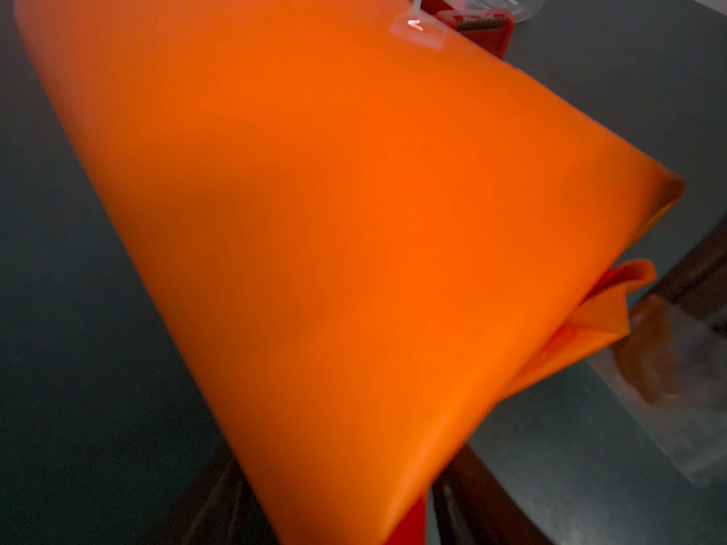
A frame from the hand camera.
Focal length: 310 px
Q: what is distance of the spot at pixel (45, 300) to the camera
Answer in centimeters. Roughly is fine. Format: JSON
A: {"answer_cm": 12}
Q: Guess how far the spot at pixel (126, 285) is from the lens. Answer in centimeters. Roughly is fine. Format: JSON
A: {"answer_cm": 13}
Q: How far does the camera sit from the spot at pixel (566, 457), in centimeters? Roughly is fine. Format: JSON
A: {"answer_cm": 13}
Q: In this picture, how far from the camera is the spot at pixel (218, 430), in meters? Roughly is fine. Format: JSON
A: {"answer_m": 0.11}
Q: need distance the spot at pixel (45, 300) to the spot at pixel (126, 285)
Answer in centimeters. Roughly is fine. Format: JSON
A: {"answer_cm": 3}
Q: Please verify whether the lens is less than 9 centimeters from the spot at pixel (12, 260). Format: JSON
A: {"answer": false}
